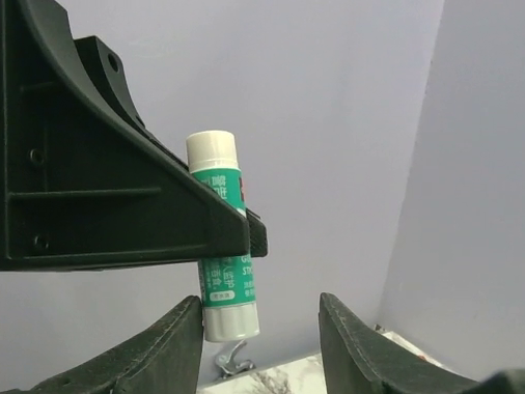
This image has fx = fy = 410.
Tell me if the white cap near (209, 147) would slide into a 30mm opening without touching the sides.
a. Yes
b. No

a

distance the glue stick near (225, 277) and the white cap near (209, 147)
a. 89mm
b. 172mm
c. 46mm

c

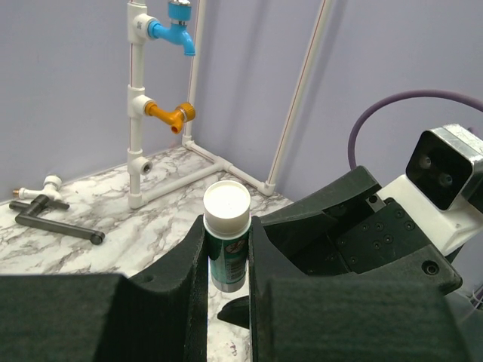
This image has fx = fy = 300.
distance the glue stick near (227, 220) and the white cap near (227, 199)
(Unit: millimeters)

8mm

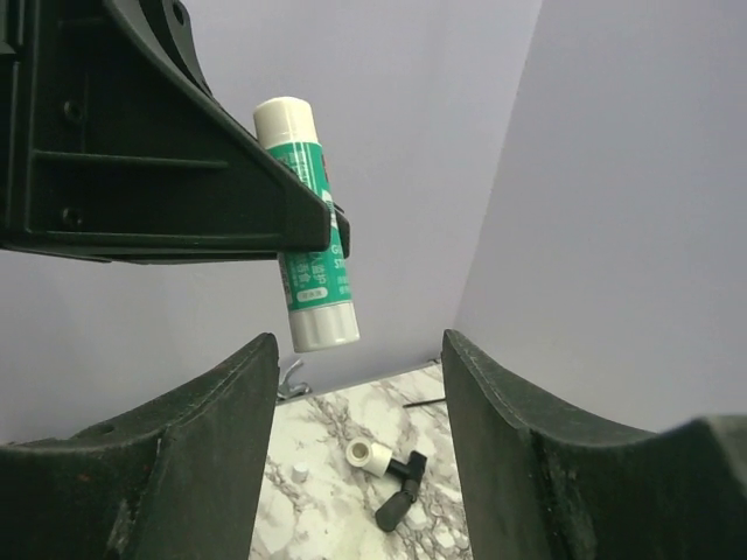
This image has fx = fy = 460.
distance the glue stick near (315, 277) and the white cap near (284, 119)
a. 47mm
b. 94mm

a

